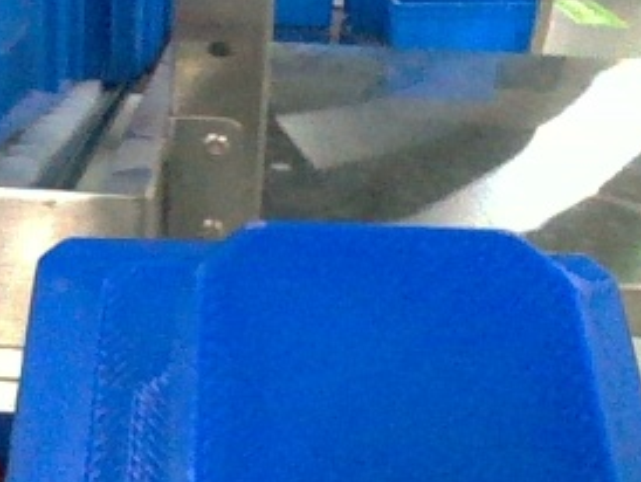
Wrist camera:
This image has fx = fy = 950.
In the actual world, the spot at pixel (518, 153) is how far from the spot at pixel (394, 352) (mm)? Leave out the unit. 842
Say which is nearer to the lens: the spot at pixel (352, 164) or the spot at pixel (562, 298). spot at pixel (562, 298)
Give the depth of the spot at pixel (518, 153) relative to the camera. Measure in mm. Leave out the unit. 884
depth from camera for the spot at pixel (534, 260)
Measure in mm. Leave out the unit. 71
What's the distance from my viewpoint to the spot at pixel (511, 419) (mm)? Leave out the unit. 61
What's the camera's distance to the spot at pixel (223, 256) (mm)? Leave out the unit. 63
Depth of the spot at pixel (394, 352) from the viewer (mm)? Leave out the unit. 63
